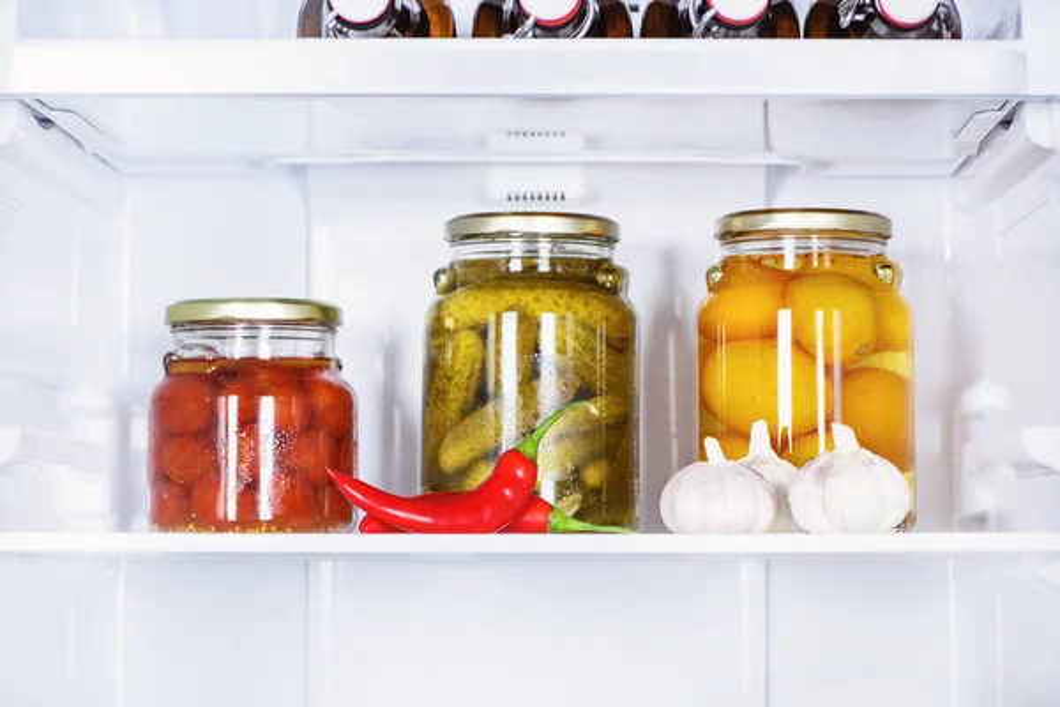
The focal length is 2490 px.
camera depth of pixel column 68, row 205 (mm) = 1220
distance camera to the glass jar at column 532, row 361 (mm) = 1151
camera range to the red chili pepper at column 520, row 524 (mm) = 1119
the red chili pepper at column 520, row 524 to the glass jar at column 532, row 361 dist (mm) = 80
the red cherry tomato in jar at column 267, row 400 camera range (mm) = 1133
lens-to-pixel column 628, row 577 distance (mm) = 1275
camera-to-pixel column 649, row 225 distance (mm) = 1289
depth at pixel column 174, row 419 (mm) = 1138
